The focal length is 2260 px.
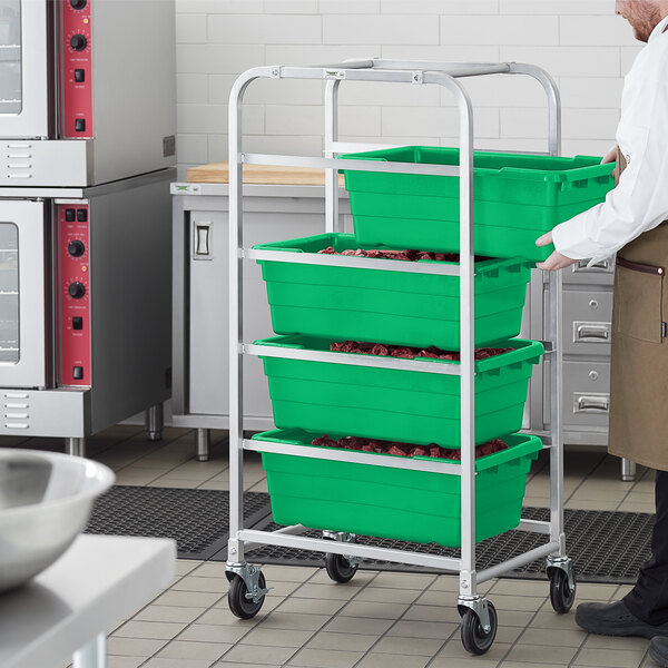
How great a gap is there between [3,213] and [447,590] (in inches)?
94.1

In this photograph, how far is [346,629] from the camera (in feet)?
18.7

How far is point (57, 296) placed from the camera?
7.89 meters

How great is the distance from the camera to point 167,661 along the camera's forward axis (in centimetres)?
535

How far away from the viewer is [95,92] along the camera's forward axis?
7.79 meters

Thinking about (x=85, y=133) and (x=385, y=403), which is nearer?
(x=385, y=403)

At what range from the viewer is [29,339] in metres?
7.84

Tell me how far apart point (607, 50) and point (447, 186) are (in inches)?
133

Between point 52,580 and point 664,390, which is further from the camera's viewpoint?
point 664,390

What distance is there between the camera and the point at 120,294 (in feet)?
27.1

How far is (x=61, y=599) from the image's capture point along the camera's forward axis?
2.47 metres

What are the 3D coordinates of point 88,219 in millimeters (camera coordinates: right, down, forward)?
(-841, -391, 7757)

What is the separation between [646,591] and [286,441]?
0.99 meters

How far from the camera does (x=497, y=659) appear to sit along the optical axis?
212 inches

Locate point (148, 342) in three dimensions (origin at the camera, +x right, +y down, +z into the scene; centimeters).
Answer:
(-71, 3, 869)

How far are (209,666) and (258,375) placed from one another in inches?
119

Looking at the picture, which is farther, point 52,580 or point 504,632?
point 504,632

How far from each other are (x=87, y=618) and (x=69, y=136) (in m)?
5.52

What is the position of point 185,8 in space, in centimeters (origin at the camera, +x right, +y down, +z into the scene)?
(-60, -130, 907)

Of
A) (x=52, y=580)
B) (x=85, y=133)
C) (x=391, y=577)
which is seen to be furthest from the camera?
(x=85, y=133)

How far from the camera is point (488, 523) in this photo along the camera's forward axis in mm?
5637

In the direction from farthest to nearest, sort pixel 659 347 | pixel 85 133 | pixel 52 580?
pixel 85 133
pixel 659 347
pixel 52 580

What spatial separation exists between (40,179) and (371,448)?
2.48m
